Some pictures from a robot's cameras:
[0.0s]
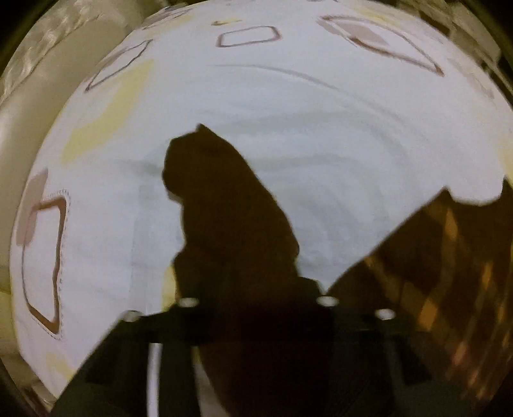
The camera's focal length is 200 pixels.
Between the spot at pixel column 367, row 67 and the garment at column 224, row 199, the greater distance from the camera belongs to the spot at pixel column 367, row 67.
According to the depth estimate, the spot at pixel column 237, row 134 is 14.7 cm from the camera.
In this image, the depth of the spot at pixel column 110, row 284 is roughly 12.4 cm.
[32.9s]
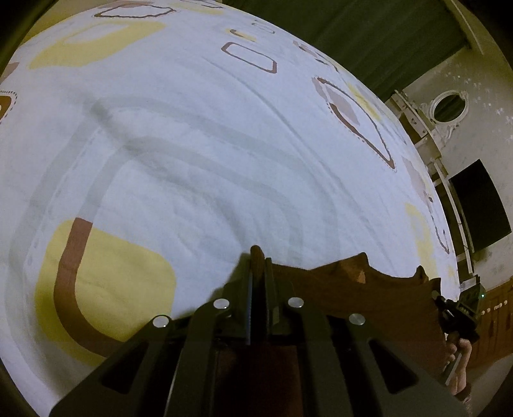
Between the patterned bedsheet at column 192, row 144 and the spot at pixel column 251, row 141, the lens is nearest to the patterned bedsheet at column 192, row 144.
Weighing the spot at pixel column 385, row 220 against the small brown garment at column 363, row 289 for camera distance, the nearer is the small brown garment at column 363, row 289.
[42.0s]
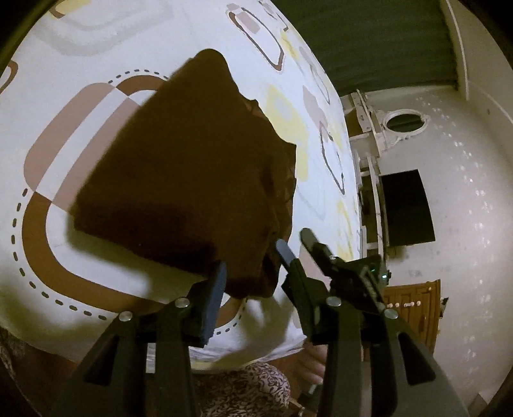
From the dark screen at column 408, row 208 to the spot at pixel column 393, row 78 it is 209.9 cm.
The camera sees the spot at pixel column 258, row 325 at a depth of 22.7 cm.
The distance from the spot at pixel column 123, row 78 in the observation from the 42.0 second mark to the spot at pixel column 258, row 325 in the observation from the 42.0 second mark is 32.4 cm.
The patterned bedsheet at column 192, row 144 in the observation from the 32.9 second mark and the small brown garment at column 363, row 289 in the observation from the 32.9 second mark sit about 17.7 cm from each other.
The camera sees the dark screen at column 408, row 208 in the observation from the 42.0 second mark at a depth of 142.5 cm.
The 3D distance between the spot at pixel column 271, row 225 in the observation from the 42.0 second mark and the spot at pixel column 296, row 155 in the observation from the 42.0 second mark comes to 23.3 cm.
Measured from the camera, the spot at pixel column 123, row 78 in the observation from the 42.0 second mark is 12.2 cm away.
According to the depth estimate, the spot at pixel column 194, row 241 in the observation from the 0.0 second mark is 12.2 cm from the camera.
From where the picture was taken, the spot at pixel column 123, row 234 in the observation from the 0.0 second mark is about 13.6 cm away.
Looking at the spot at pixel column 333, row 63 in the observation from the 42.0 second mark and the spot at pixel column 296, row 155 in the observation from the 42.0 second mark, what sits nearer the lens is the spot at pixel column 296, row 155 in the observation from the 42.0 second mark.
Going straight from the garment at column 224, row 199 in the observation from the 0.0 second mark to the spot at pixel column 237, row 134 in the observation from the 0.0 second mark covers 5.8 cm.
